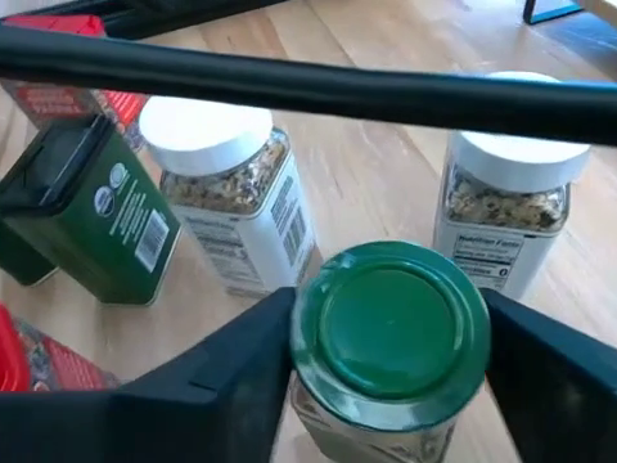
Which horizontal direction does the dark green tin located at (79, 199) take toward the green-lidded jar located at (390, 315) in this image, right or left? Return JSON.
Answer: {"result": "right"}
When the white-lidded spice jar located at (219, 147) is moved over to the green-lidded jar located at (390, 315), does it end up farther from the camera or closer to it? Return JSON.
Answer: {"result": "closer"}
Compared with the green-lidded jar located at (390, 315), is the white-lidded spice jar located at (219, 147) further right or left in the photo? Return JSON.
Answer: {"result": "left"}
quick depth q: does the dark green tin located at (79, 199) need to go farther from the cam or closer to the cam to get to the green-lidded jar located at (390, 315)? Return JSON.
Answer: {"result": "closer"}
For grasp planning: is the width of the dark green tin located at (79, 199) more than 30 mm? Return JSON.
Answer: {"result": true}
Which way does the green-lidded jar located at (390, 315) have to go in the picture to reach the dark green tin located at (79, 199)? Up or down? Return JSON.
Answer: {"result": "up"}
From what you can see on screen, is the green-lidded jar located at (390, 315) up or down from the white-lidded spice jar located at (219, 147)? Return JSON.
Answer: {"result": "down"}
